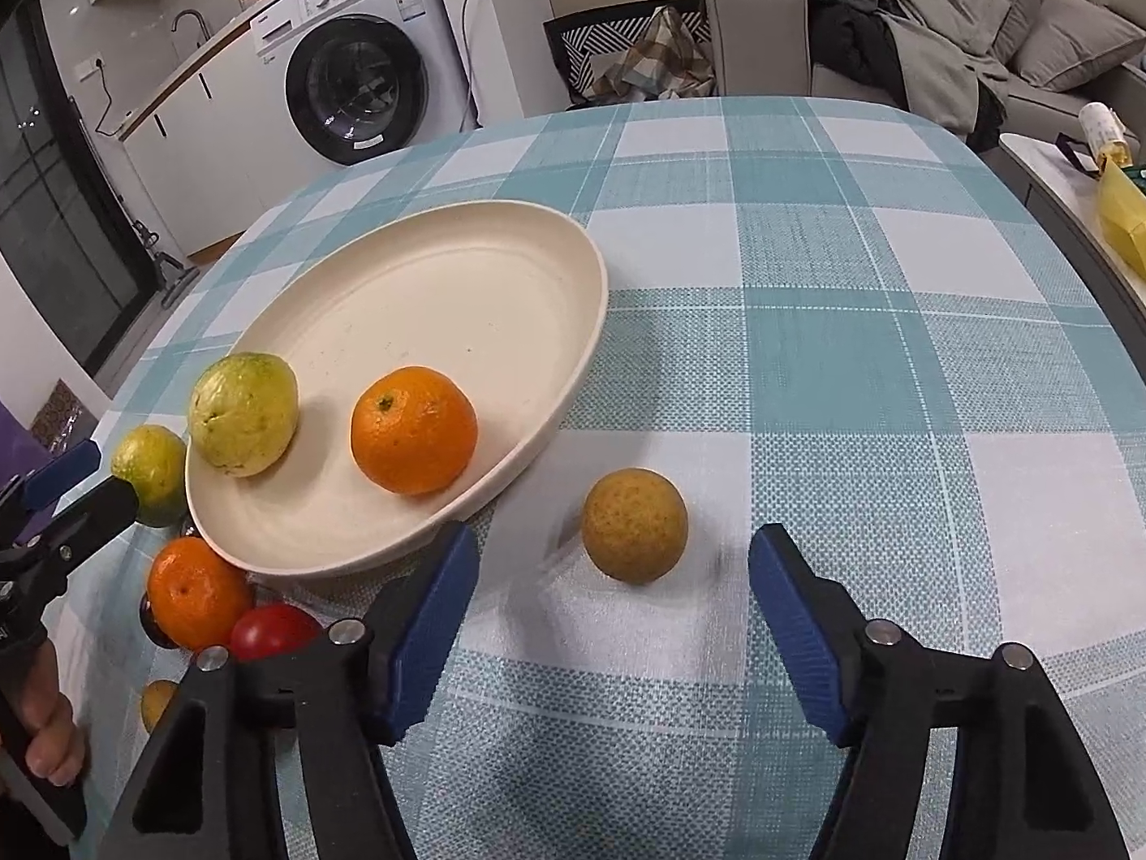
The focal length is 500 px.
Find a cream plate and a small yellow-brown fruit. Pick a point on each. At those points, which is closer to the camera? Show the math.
Cream plate: at (491, 293), depth ≈ 21.6 cm
Small yellow-brown fruit: at (635, 516), depth ≈ 11.5 cm
Compare the depths: 11.5 < 21.6
Closer: small yellow-brown fruit
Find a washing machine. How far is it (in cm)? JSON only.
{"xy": [329, 40], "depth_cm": 94.1}
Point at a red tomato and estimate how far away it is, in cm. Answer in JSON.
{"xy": [265, 630], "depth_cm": 10.2}
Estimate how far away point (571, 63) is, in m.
1.451
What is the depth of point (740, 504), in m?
0.139
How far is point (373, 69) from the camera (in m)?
1.212
